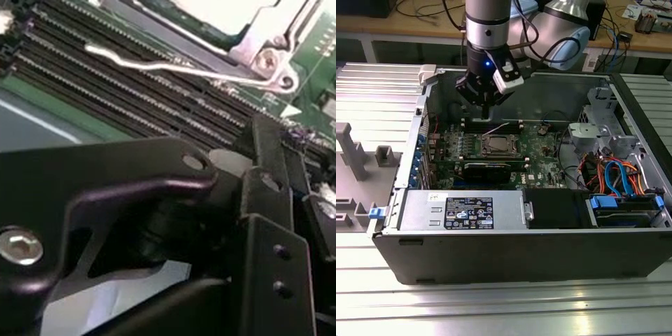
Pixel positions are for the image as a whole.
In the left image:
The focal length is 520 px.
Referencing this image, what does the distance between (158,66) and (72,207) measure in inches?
5.17

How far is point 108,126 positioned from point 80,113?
0.012 m

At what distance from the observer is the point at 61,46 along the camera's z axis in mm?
208

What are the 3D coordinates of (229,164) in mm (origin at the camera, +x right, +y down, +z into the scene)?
(16, -1, 128)

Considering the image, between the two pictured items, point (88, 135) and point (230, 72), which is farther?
point (88, 135)

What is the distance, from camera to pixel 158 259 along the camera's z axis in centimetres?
10.8

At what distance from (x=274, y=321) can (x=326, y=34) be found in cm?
14.8

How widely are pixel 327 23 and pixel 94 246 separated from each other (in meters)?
0.138

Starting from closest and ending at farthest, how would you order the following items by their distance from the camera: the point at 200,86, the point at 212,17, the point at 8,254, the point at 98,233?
the point at 8,254 < the point at 98,233 < the point at 212,17 < the point at 200,86

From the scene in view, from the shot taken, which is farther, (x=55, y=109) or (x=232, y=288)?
(x=55, y=109)

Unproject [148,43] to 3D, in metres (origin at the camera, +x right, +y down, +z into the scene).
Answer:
(-0.007, -0.049, 0.206)

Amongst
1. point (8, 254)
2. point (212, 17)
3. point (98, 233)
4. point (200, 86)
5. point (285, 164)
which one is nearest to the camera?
point (8, 254)

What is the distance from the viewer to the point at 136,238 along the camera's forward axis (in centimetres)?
10.6

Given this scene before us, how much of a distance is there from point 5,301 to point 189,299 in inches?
1.11

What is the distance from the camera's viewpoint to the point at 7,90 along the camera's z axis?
0.223 metres

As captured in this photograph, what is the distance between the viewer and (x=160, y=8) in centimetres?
19.5

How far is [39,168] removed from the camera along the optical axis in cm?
8.9

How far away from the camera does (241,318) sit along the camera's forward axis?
7.3cm

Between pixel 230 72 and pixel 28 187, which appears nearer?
pixel 28 187

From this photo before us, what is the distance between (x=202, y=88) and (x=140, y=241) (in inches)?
4.54

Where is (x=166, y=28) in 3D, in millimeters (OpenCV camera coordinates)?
(0, -53, 200)

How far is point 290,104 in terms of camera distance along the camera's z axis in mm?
211

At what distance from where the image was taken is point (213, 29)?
19.6 centimetres
